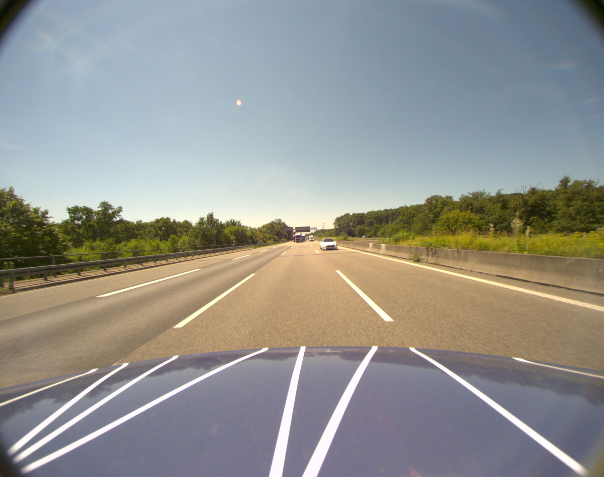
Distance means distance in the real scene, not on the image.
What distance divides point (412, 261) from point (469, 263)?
3.46 m

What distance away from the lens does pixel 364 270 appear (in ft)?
32.8

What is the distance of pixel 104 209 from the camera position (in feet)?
259

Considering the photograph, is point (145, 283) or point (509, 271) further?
point (145, 283)

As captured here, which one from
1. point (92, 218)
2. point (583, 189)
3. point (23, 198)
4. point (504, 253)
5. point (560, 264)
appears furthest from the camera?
point (92, 218)

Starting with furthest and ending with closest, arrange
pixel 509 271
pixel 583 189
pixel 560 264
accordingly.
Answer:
pixel 583 189
pixel 509 271
pixel 560 264

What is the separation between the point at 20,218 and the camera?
11.5 meters

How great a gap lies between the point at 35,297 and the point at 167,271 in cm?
548

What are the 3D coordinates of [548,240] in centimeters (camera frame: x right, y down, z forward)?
(816, -2, 705)

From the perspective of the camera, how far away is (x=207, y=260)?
1966cm

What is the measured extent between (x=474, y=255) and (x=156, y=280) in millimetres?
13601

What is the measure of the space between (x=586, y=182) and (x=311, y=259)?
268 ft

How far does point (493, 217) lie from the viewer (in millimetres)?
49721

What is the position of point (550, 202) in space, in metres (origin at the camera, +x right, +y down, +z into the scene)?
(69.98, -10.81, 60.04)

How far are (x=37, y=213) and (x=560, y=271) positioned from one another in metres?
23.7

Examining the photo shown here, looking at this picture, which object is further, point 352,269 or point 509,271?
point 352,269

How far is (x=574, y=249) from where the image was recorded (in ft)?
18.2

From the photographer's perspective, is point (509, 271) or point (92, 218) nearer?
point (509, 271)

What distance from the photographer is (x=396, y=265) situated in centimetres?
1079

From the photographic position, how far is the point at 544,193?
58.0 m

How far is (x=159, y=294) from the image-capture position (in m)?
6.97

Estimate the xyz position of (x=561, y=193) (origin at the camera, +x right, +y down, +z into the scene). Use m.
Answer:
(63.27, -11.55, 51.87)

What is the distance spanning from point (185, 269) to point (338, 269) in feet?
31.5
